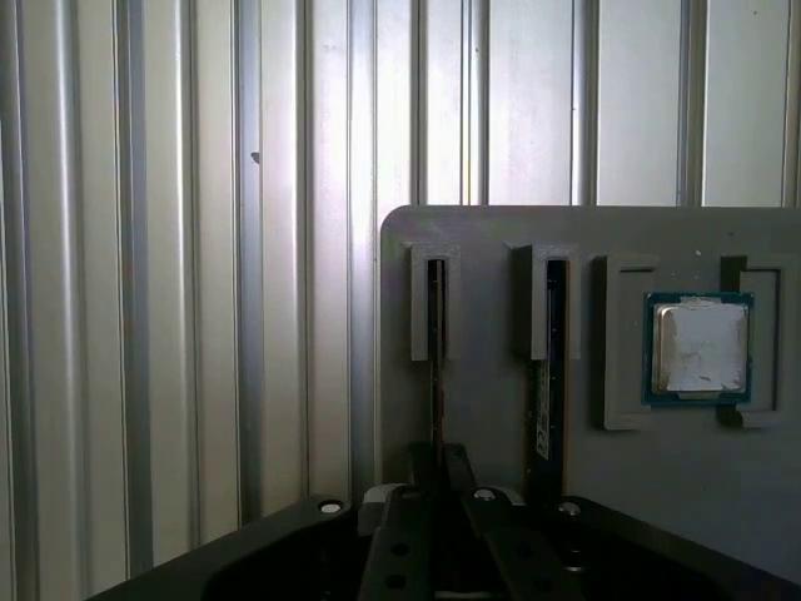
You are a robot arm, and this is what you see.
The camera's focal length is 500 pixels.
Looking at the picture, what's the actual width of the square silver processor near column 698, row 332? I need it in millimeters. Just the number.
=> 32
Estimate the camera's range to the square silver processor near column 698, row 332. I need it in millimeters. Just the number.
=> 159
